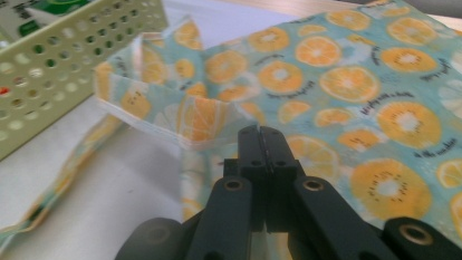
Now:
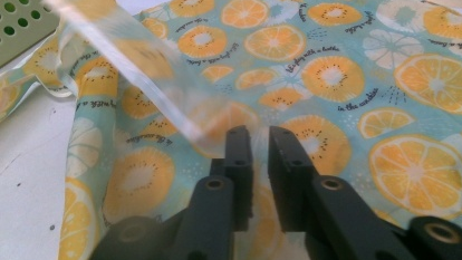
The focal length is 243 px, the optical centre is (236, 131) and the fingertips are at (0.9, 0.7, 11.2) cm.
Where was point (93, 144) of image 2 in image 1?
[201, 169]
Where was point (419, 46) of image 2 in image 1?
out of view
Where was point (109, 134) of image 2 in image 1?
[208, 159]
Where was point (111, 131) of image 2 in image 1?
[208, 156]
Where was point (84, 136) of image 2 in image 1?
[192, 163]
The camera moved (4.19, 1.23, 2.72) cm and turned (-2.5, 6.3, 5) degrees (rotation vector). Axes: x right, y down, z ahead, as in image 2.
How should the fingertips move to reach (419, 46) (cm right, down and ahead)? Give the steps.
Same point in image 1: out of view, so can't triangulate
Estimated depth: about 18.4 cm
Right of the camera: about 14.0 cm
Down from the camera: about -6.5 cm
Offset = (right, down, depth) - fingertips = (14.0, -6.5, 18.4) - (0.9, 0.7, 11.2) = (13.1, -7.2, 7.2) cm
Between the fingers? no
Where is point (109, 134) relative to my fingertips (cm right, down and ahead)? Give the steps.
Same point in image 1: (208, 159)
Lens distortion: small
Corrected for the turn = (208, 159) rotated by (2.5, -6.3, -5) degrees = (183, 152)
Parallax in x = 183 - 109 = 74 px
Pixels from centre = 183 - 236 = -53 px
Depth = (focal length * move right - pixels from centre * move ahead) / parallax = (243 * 4.19 - (-53) * 2.72) / 74 = (1018.17 - (-144.16)) / 74 = 1162.33 / 74 = 15.7 cm
Right of the camera = (x - centre x) * depth / focal length = (109 - 236) * 15.7 / 243 = -8.2 cm
Down from the camera = (y - centre y) * depth / focal length = (134 - 131) * 15.7 / 243 = 0.2 cm
Offset = (right, down, depth) - fingertips = (-8.2, 0.2, 15.7) - (0.9, 0.7, 11.2) = (-9.1, -0.5, 4.5) cm
Between the fingers? no
